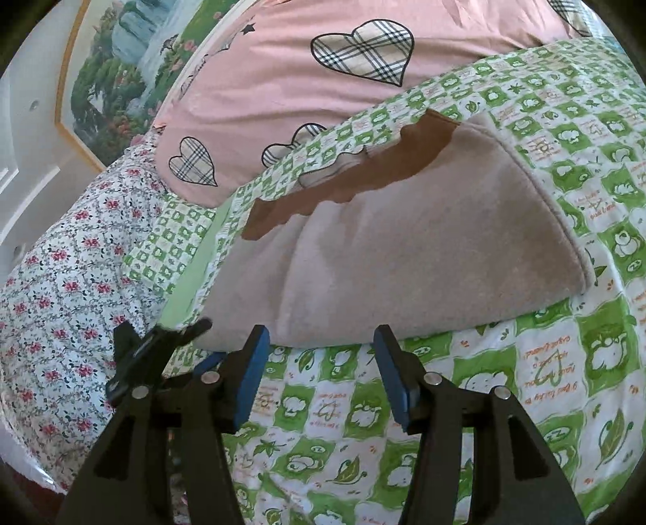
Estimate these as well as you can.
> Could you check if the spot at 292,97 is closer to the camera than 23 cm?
No
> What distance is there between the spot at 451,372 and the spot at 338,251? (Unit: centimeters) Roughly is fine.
Roughly 16 cm.
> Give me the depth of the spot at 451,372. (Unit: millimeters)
The depth is 117 mm.
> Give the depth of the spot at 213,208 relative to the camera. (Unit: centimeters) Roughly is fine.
Estimated at 77 cm.
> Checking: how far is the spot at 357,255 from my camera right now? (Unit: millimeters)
Looks like 229 mm.
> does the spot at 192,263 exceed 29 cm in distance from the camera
Yes
